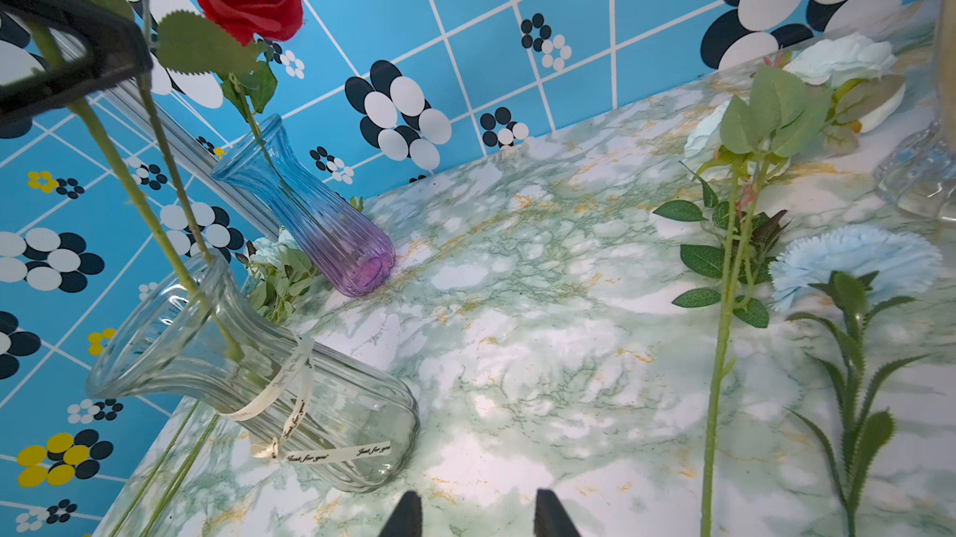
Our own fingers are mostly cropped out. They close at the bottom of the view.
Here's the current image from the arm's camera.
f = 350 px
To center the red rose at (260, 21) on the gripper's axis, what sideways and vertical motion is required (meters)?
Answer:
To center the red rose at (260, 21) on the tool axis, the gripper moves 0.144 meters left and 0.143 meters up.
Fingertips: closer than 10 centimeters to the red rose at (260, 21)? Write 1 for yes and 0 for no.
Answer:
0
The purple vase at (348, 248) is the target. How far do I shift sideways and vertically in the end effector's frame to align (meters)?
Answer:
The gripper should go 0.162 meters left and 0.054 meters down.
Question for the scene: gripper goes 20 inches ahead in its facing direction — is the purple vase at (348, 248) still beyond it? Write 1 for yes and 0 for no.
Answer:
0
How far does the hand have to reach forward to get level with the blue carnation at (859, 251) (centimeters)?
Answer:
13.0 centimeters.
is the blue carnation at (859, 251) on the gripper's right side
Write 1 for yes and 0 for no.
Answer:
1
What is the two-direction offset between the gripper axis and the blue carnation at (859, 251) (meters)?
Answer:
Shift 0.217 meters right and 0.026 meters up.
